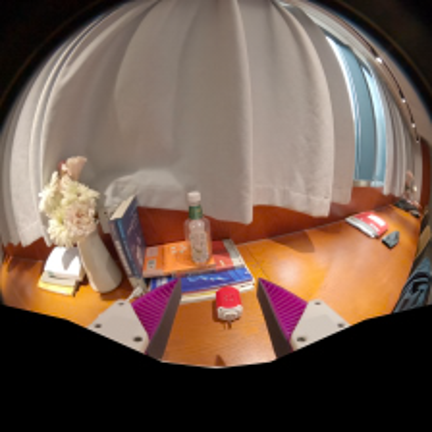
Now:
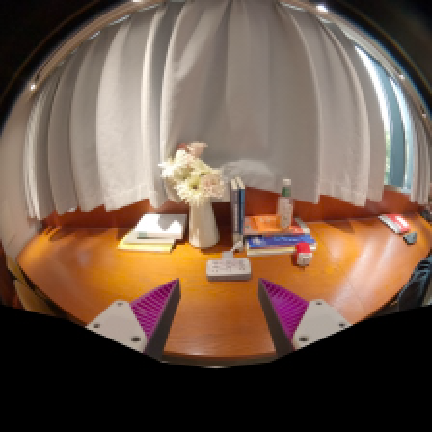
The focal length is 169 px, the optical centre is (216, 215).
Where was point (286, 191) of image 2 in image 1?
[195, 211]
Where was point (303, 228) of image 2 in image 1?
[234, 258]
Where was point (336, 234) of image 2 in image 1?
[287, 256]
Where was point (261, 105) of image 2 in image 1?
[162, 91]
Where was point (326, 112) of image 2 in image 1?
[264, 90]
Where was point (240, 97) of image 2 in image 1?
[133, 86]
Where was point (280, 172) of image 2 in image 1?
[192, 182]
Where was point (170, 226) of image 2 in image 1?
[70, 265]
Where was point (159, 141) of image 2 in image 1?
[41, 165]
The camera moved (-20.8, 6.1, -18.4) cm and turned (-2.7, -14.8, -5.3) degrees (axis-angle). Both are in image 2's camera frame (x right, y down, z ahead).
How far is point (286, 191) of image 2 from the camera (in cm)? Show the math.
In image 1: (195, 211)
Lens distortion: too large to triangulate
Depth ≈ 59.3 cm
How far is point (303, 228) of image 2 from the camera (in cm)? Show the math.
In image 1: (234, 258)
Lens distortion: too large to triangulate
Depth ≈ 66.9 cm
